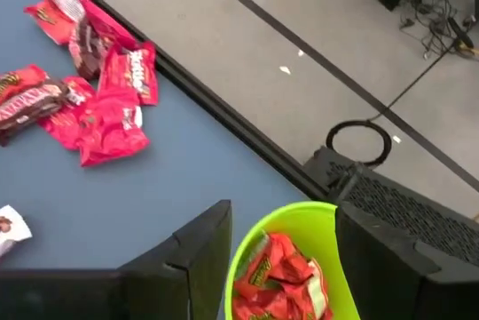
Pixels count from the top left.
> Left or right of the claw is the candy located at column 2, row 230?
left
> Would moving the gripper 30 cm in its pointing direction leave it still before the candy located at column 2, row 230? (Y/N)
N
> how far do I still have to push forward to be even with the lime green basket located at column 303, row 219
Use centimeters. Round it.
13 cm
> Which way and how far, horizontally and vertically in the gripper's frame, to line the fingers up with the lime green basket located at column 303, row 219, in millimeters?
30 mm right / 85 mm down
